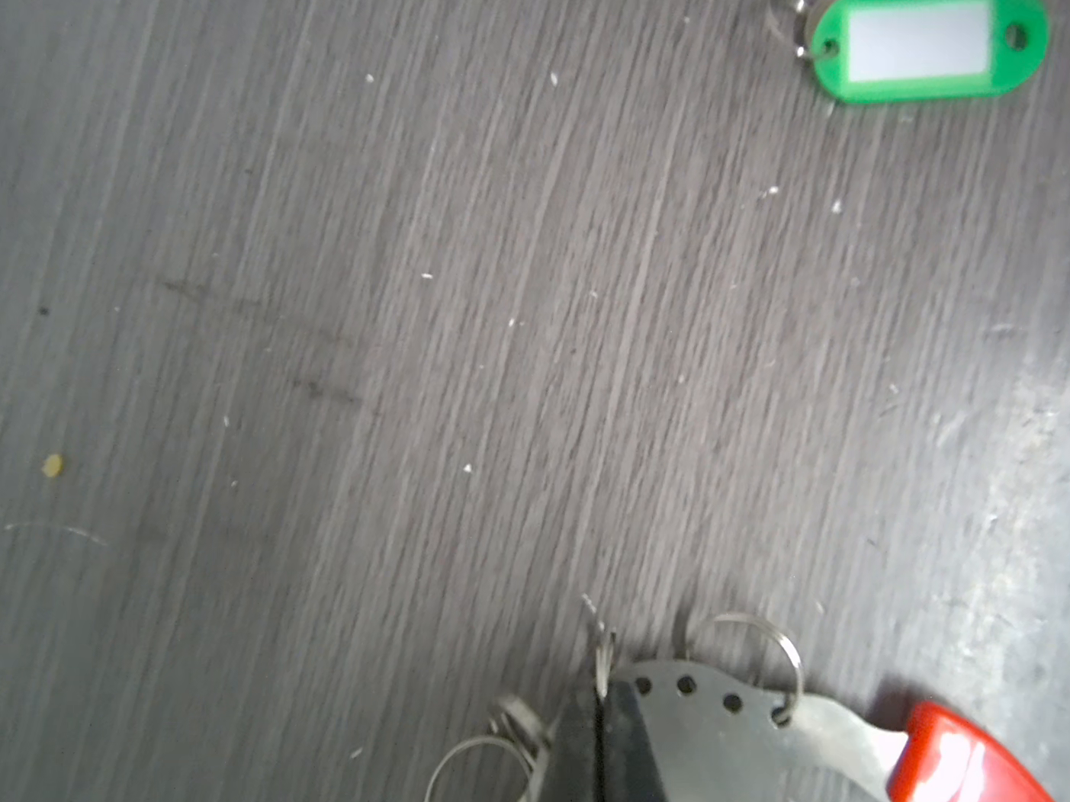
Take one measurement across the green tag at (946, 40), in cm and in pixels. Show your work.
True size ≈ 5.0 cm
Edge pixels: (810, 46), (1048, 37)
Size in the image = sqrt((1048 - 810)^2 + (46 - 37)^2) = 238 px
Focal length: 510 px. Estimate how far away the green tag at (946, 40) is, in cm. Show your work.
Depth = focal length * true size / size in the image = 510 * 5.0 / 238 = 10.7 cm
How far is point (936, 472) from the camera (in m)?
0.110
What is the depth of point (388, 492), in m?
0.122
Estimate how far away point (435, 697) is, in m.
0.118
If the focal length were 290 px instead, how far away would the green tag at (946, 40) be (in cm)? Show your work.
Depth = focal length * true size / size in the image = 290 * 5.0 / 238 = 6.1 cm
